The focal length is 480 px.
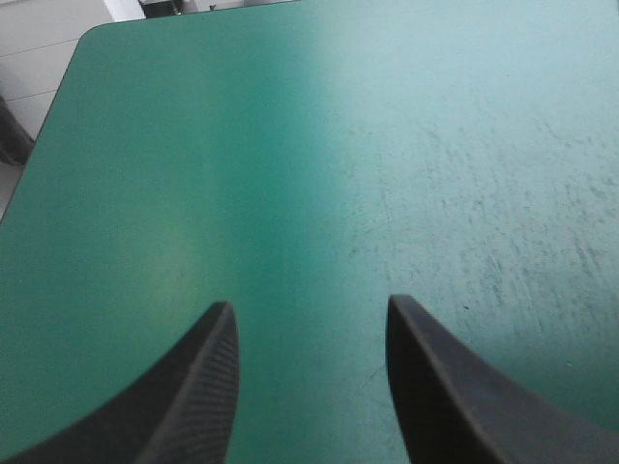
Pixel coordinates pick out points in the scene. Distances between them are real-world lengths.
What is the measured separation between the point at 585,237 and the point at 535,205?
0.043 m

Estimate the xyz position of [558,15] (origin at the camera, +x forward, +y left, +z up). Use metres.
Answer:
(0.529, -0.276, 0.211)

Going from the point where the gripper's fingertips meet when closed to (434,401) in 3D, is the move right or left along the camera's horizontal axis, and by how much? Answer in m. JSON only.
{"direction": "right", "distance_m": 0.020}

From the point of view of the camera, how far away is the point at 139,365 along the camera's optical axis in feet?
1.152

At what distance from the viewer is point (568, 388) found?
304 mm

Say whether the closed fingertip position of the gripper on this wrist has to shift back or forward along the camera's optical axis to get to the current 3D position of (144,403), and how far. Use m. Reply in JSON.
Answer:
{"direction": "back", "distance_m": 0.046}

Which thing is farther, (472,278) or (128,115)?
(128,115)

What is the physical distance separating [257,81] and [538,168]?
29.7 cm

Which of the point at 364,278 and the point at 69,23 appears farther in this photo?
the point at 69,23

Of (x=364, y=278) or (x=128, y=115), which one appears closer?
(x=364, y=278)

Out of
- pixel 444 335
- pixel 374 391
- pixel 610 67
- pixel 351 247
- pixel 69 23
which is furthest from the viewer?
pixel 69 23

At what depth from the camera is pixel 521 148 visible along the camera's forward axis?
1.391 feet

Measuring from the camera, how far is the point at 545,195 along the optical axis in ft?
1.285

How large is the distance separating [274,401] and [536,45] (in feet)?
1.432

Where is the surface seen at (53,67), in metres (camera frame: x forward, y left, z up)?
(1.415, 0.738, 0.414)

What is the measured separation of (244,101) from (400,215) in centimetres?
21.9

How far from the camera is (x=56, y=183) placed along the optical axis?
18.69 inches

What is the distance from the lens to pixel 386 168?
1.412 ft

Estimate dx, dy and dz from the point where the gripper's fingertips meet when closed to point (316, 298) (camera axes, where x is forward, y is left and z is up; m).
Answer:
(0.244, -0.007, -0.037)

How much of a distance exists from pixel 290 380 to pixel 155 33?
18.90 inches

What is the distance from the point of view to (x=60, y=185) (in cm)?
47.2

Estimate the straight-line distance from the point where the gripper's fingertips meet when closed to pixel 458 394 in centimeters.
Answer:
5.1

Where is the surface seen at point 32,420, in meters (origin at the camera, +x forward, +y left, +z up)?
(0.338, 0.191, -0.148)

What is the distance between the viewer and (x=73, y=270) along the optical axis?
1.343ft

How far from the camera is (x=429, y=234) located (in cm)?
38.4

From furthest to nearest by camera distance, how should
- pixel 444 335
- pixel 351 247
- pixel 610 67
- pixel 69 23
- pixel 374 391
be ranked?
pixel 69 23 → pixel 610 67 → pixel 351 247 → pixel 374 391 → pixel 444 335

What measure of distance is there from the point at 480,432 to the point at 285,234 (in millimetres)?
341
